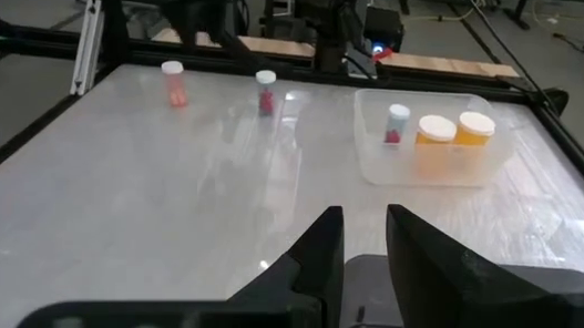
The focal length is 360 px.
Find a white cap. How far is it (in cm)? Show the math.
Location: (475, 121)
Opposite edges: (460, 117), (493, 130)
Apparent size = √((493 - 460)² + (130 - 117)²) = 35 px
Real size ≈ 4.1 cm
Distance from the camera = focal length × real size / apparent size = 360 × 4.1 / 35 = 42.2 cm
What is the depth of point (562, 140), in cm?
53.3
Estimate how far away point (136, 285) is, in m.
0.302
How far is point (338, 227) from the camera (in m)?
0.091
